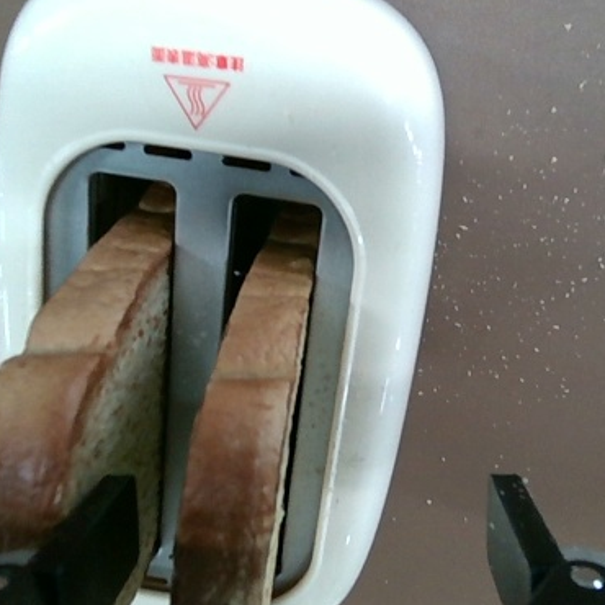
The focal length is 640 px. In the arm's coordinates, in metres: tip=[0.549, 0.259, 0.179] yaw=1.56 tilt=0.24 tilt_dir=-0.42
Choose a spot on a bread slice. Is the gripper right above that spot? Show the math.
Bread slice: at (226, 546)
Spot straight below the gripper: (327, 434)
Gap right in the picture ≈ -0.010 m
Gap up in the picture ≈ 0.016 m, ignoring height (the point only appears below the landing spot because of the viewpoint)
Picture right, in the arm's axes = (cos(yaw), sin(yaw)) = (cos(1.56), sin(1.56)) = (0.011, 1.000)
Picture up, in the arm's axes = (-sin(yaw), cos(yaw)) = (-1.000, 0.011)
Move = gap right × picture right + gap up × picture up = -0.010 × (0.011, 1.000) + 0.016 × (-1.000, 0.011) = (-0.016, -0.010) m
New position = tip + move = (0.549, 0.259) + (-0.016, -0.010) = (0.533, 0.249) m
Distance to move = √((-0.016)² + (-0.010)²) = 0.019 m
Lined up (within 0.02 m)? 0.019 < 0.02, so yes
